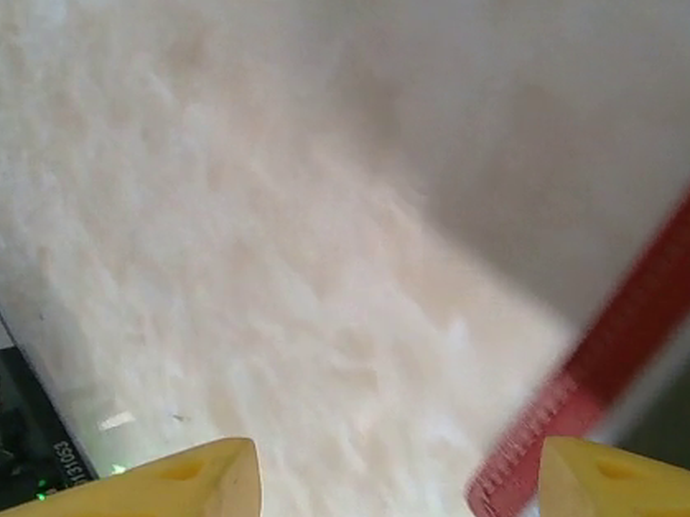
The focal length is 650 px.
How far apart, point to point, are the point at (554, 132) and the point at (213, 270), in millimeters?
They're about 121 mm apart.

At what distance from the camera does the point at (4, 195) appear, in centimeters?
The point at (4, 195) sits about 34.2 cm away.

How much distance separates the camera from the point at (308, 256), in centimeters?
The depth is 16.5 cm.

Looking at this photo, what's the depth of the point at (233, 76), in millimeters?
179 mm, roughly.

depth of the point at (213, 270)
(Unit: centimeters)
Somewhere near 20.0 cm.

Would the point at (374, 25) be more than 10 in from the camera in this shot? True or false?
False

